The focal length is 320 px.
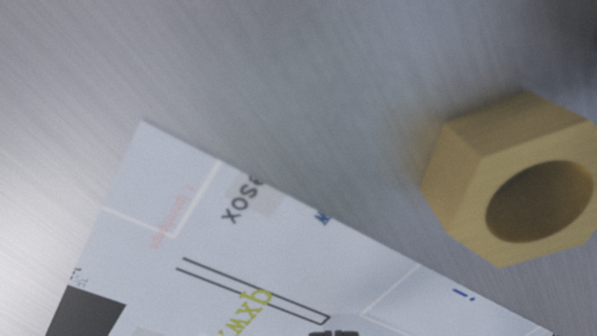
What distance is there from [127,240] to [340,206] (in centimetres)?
5.9

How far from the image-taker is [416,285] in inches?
4.02

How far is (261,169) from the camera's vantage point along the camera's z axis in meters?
0.079

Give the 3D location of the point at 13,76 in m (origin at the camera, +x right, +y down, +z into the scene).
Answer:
(-0.058, -0.019, 0.066)

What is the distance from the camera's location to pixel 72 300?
101mm

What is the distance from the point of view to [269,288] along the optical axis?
10.1 cm

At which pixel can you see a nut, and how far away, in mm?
(532, 203), 77 mm

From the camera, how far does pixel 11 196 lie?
81 mm

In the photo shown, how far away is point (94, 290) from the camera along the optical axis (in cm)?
9.9

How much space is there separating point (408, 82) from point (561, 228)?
4.6cm

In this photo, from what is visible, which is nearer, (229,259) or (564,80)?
(564,80)

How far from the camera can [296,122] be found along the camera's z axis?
73mm

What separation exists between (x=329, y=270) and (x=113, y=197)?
6.3cm

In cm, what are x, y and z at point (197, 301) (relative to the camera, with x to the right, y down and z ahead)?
(-3.2, 4.3, 10.3)

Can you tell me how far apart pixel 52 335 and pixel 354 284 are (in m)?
0.103

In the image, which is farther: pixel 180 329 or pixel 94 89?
pixel 180 329

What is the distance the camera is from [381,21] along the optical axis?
63 mm
